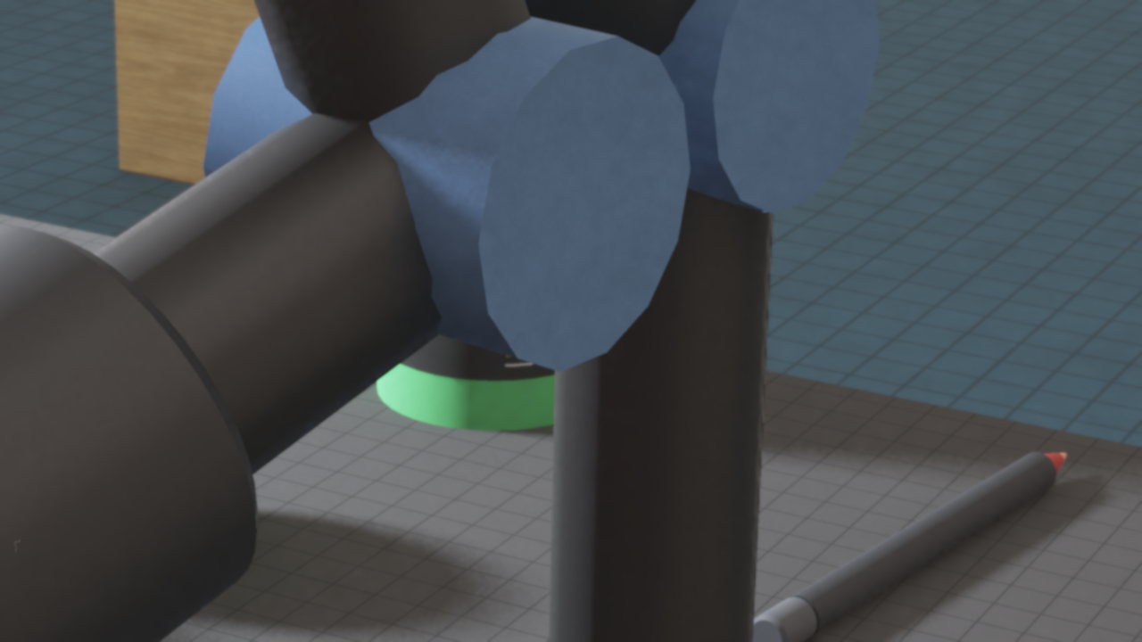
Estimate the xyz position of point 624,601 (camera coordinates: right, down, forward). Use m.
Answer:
(0.010, 0.054, 0.586)

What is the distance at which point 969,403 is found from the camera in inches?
113.65

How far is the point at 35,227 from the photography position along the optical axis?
1017 millimetres

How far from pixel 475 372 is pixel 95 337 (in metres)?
0.437

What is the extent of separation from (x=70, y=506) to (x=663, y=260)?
0.397ft

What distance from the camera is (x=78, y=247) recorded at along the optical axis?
1.411 ft

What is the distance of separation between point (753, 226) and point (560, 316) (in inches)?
4.03

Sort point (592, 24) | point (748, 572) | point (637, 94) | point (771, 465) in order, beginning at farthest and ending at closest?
point (771, 465), point (748, 572), point (592, 24), point (637, 94)

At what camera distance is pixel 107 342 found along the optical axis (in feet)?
1.372

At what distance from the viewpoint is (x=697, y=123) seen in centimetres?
53.6

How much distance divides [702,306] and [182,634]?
220 millimetres

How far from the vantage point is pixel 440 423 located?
33.91 inches

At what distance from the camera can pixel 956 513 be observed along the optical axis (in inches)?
30.98

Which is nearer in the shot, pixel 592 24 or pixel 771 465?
pixel 592 24

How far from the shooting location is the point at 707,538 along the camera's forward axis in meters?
0.583

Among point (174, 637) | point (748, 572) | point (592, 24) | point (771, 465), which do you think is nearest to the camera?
point (592, 24)

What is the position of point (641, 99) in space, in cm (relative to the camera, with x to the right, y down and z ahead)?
(1.1, -3.5, 47.6)

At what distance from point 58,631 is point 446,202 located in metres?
0.090

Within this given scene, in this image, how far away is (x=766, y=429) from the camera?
2.837 ft

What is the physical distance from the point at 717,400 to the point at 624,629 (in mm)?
50

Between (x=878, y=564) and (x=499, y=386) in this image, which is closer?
(x=878, y=564)

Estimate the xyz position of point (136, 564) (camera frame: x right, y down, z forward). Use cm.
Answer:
(-5.9, 3.3, 41.8)
